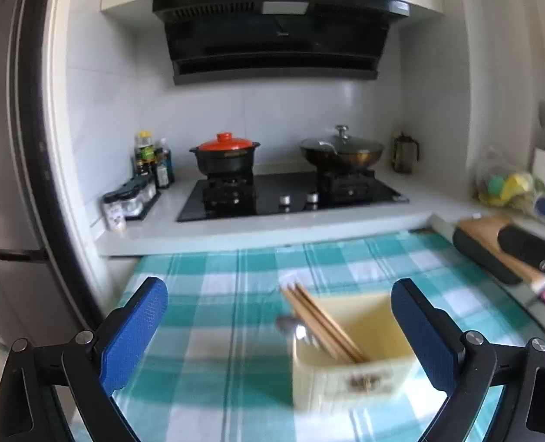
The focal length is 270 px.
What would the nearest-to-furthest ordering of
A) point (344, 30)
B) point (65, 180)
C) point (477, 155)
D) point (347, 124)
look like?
point (65, 180), point (477, 155), point (344, 30), point (347, 124)

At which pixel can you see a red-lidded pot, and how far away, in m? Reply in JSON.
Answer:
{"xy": [226, 155], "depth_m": 0.842}

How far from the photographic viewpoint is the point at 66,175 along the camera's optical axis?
0.525 m

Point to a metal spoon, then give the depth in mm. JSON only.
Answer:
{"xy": [293, 329], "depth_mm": 310}

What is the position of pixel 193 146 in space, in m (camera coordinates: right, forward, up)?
(-0.359, 1.144, 0.334)

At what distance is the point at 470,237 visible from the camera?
0.566 m

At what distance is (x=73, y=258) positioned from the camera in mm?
602

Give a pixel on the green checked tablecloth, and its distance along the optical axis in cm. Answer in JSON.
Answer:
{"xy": [236, 350], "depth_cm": 42.0}

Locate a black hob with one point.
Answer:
(293, 194)

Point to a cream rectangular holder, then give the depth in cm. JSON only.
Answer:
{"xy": [323, 382], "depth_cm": 25.9}

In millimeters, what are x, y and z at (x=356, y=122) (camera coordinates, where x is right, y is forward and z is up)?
(401, 1172, 465)

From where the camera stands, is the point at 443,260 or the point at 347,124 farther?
the point at 347,124

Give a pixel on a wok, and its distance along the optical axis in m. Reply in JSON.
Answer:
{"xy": [341, 153], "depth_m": 0.815}

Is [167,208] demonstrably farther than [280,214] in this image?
Yes

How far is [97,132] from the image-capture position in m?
0.682

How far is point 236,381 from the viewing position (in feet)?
1.185

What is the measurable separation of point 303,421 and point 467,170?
3.141 ft

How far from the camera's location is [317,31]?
839 mm

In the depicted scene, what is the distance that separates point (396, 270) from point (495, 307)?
0.878ft

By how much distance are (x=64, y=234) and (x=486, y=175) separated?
135.4cm

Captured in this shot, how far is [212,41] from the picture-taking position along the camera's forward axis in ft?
2.700

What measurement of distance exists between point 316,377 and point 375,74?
117.7 cm

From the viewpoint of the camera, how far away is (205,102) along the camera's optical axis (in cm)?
107.2
